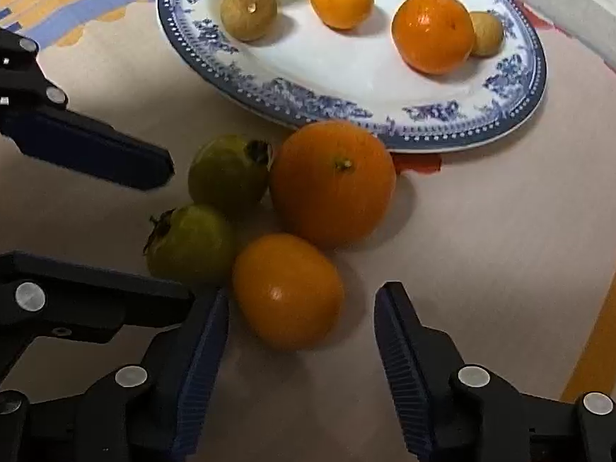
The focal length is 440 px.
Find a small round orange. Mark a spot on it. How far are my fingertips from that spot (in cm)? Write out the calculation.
Where the fingertips would meet: at (304, 296), depth ≈ 12.9 cm
Small round orange: at (288, 289), depth ≈ 11.7 cm
Forward = object depth - fingertip depth = 11.7 - 12.9 = -1.2 cm
Right of the fingertips ≈ -0.5 cm
Down from the fingertips ≈ -0.5 cm
Distance = sqrt(forward^2 + right^2 + down^2) = sqrt((-1.2)^2 + (-0.5)^2 + (-0.5)^2) = 1.4 cm
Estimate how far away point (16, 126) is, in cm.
11.0
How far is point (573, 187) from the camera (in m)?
0.183
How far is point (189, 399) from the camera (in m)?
0.076
